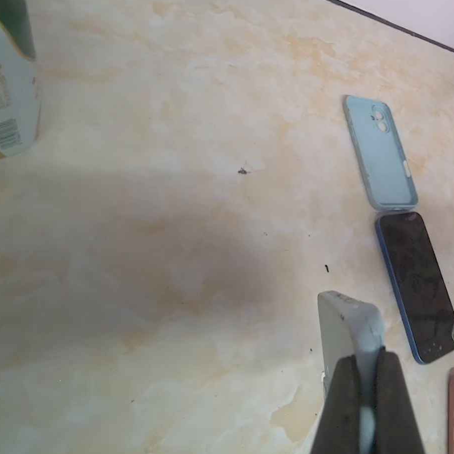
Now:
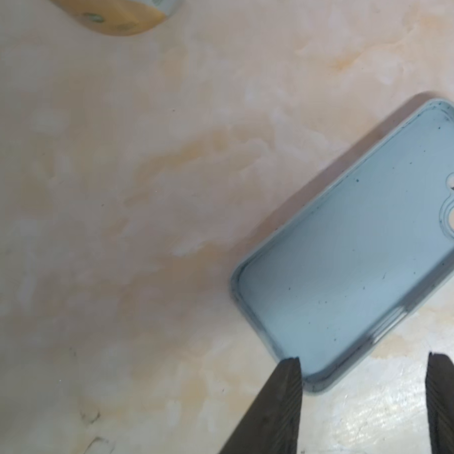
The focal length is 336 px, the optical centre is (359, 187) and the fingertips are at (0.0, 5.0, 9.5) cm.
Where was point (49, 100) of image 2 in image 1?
out of view
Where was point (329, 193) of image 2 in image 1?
[102, 328]
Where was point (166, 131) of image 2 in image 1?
out of view
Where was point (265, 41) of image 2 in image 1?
[92, 197]
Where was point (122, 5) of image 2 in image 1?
out of view
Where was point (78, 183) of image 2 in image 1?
out of view
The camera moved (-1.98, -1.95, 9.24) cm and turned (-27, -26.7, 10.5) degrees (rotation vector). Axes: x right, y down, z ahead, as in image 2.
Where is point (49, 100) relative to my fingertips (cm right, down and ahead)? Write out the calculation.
Same point in image 1: out of view, so can't triangulate
Depth by eye ≈ 17.1 cm
Right of the camera ≈ -15.9 cm
Down from the camera ≈ -4.2 cm
Offset = (right, down, depth) − fingertips = (-15.9, -4.2, 17.1) − (0.0, 5.0, 9.5) = (-15.9, -9.2, 7.6) cm
Would the fingertips close on that exact spot? no
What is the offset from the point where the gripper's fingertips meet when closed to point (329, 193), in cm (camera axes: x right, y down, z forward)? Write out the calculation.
Same point in image 1: (102, 328)
Lens distortion: small, but non-square pixels can throw off triangulation
Depth by eye ≈ 17.9 cm
Right of the camera = (x − centre x) × depth ÷ focal length = (329 − 359) × 17.9 ÷ 336 = -1.6 cm
Down from the camera = (y − centre y) × depth ÷ focal length = (193 − 187) × 17.9 ÷ 336 = 0.3 cm
Offset = (right, down, depth) − fingertips = (-1.6, 0.3, 17.9) − (0.0, 5.0, 9.5) = (-1.6, -4.7, 8.4) cm
Would the fingertips close on that exact spot? no
